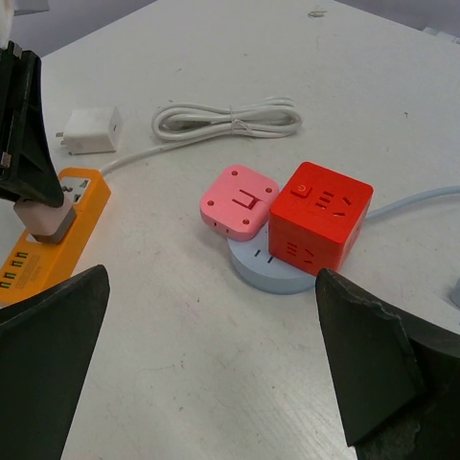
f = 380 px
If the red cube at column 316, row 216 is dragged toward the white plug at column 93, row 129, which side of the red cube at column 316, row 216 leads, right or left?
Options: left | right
left
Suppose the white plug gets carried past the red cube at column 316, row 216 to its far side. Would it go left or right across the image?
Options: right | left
right
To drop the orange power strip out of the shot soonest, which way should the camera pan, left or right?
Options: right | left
right
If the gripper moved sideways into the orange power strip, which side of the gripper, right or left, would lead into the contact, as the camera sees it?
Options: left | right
left
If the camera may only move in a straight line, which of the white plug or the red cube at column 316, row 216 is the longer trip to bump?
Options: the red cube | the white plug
the white plug
